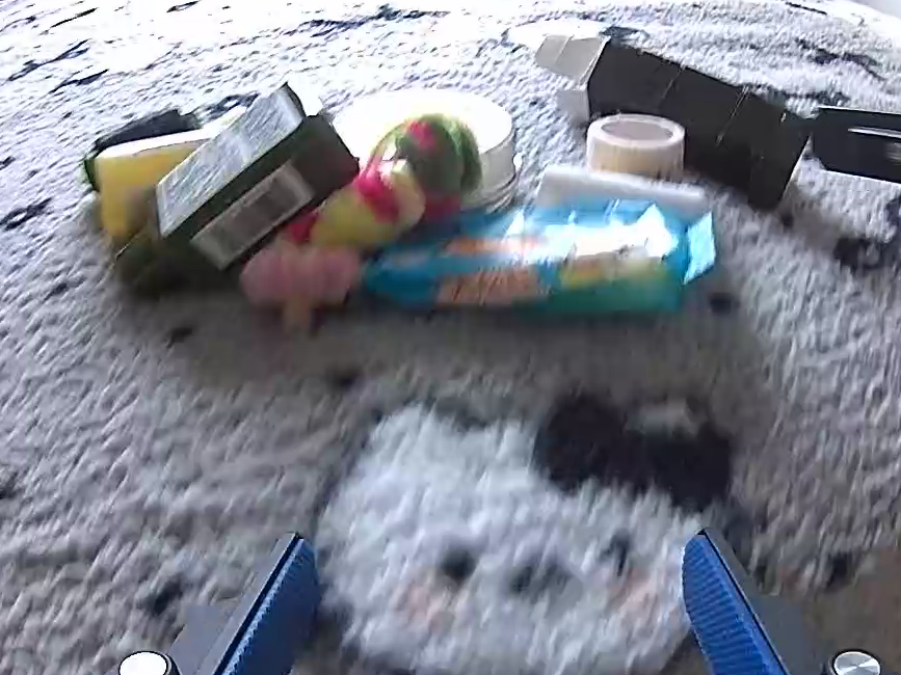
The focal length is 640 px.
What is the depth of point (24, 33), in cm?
47.6
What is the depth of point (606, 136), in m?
0.206
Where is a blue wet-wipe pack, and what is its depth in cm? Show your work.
Pixel: (620, 253)
Edge pixels: (366, 263), (714, 254)
Apparent size = √((714 - 366)² + (263 - 254)²) = 348 px
Actual size ≈ 9.3 cm
Depth = focal length · actual size / apparent size = 640 · 9.3 / 348 = 17.1 cm
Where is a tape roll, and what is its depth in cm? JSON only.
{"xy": [644, 146], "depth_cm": 20.0}
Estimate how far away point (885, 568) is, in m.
0.137
